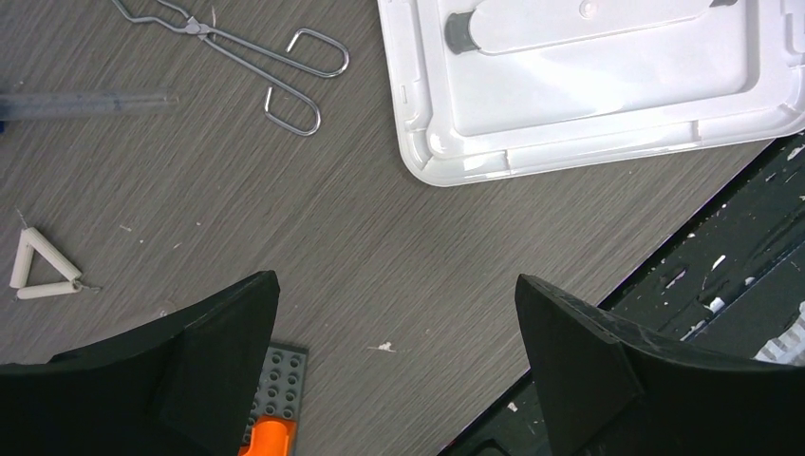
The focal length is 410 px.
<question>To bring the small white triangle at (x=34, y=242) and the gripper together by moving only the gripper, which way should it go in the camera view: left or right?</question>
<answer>left</answer>
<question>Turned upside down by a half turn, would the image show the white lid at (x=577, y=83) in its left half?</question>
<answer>yes</answer>
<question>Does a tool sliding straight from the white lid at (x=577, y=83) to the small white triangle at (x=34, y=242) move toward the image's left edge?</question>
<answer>yes</answer>
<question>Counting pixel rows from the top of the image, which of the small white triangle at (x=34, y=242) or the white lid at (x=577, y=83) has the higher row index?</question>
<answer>the small white triangle</answer>
